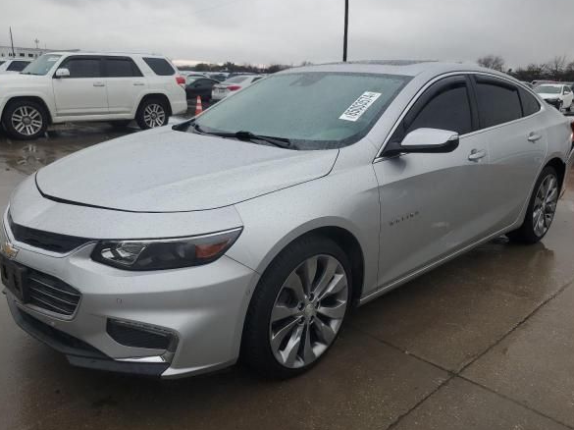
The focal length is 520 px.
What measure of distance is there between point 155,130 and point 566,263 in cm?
354

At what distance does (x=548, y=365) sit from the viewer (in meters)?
2.89

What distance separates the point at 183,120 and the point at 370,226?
1.92 meters

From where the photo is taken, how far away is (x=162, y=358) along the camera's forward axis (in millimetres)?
2195

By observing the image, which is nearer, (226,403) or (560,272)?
(226,403)

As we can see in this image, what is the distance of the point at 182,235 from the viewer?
218 cm

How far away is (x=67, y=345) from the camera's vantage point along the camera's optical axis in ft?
7.57

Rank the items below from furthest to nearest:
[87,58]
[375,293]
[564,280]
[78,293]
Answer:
[87,58], [564,280], [375,293], [78,293]

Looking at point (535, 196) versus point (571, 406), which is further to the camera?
point (535, 196)

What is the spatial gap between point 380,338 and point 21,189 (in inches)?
87.1

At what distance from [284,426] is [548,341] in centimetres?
180

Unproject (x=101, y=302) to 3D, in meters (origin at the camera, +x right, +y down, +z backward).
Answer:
(-0.75, 0.36, -2.12)

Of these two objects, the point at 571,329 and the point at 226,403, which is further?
the point at 571,329

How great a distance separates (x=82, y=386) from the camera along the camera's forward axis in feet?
8.62

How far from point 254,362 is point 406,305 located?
4.92 feet

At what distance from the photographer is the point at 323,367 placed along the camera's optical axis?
9.30 feet

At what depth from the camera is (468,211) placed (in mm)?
3627

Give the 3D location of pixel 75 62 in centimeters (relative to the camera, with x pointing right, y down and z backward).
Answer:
(-437, -315, -1088)

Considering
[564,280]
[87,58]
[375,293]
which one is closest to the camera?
[375,293]

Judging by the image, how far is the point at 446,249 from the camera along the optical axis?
3.54 metres

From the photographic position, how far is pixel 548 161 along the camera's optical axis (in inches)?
180

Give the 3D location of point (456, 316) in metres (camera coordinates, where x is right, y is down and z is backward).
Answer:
(1.13, 0.67, -3.46)

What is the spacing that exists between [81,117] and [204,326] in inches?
394
